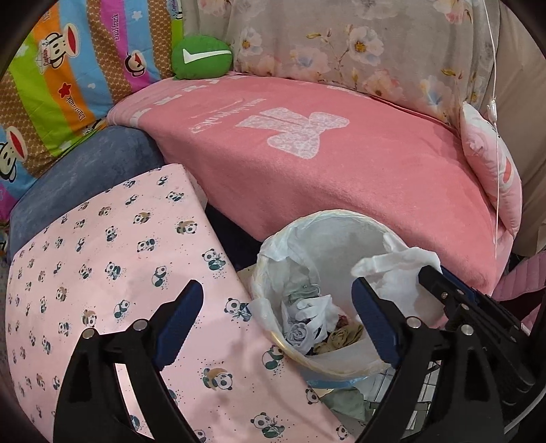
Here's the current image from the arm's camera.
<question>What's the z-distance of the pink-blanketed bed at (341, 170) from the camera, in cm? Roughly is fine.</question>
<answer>36</answer>
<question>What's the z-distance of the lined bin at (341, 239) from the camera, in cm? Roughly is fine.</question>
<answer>36</answer>
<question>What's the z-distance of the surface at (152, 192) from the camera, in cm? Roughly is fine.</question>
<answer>37</answer>
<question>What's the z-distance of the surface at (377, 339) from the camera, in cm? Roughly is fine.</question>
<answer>7</answer>
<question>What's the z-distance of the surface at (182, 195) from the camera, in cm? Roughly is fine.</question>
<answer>36</answer>
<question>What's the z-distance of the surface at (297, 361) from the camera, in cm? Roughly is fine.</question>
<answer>19</answer>
